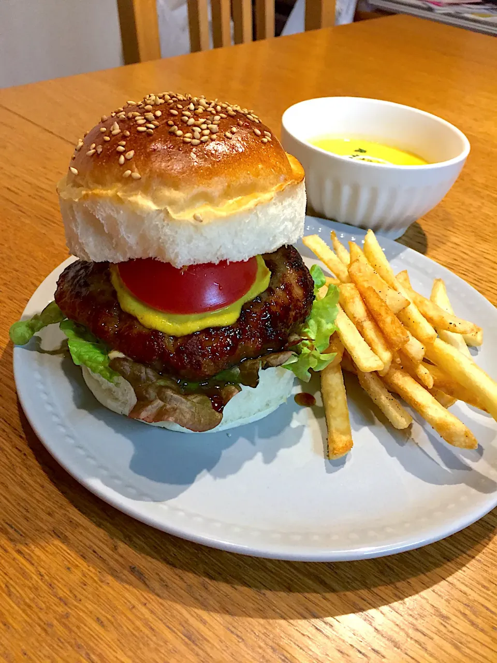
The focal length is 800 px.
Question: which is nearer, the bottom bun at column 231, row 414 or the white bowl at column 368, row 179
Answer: The bottom bun.

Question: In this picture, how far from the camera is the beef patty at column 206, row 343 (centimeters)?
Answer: 32.0 centimeters.

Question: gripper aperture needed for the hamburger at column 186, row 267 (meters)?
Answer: 0.119 meters.

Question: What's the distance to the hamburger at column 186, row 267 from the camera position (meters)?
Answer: 0.314 meters.

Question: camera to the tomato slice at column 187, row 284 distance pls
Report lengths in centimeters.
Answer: 31.6 centimeters.

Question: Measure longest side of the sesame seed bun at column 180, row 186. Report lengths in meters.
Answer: 0.095 meters.

